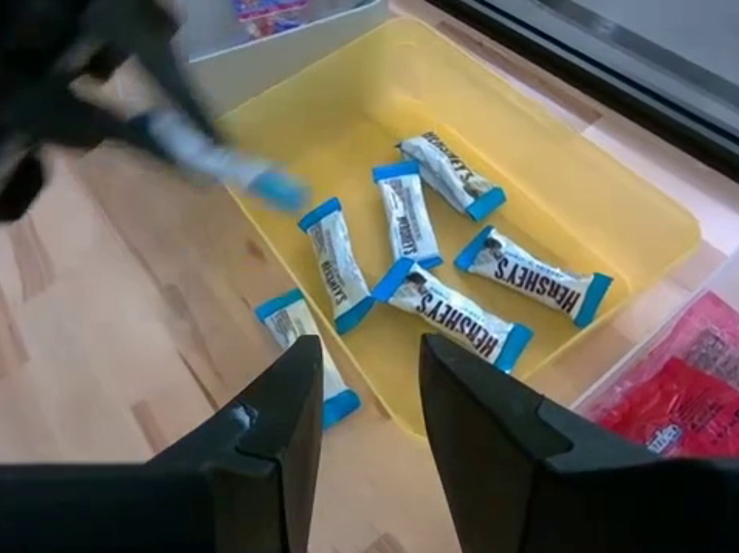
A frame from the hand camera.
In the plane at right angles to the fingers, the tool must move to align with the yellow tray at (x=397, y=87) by 40 mm right and 55 mm up.
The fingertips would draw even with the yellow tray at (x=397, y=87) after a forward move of 338 mm.
